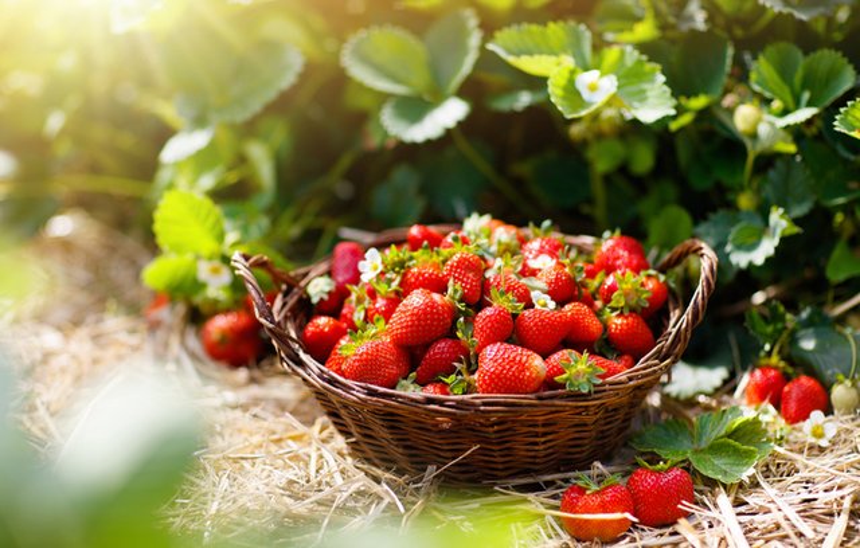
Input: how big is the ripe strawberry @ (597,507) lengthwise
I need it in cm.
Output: 3.5 centimeters
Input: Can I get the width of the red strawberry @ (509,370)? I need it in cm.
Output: 3.4 centimeters
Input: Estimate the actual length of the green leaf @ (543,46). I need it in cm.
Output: 6.4 centimeters
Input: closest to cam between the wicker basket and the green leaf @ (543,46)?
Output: the wicker basket
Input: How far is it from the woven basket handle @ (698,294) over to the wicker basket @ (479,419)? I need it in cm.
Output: 14.1 centimeters
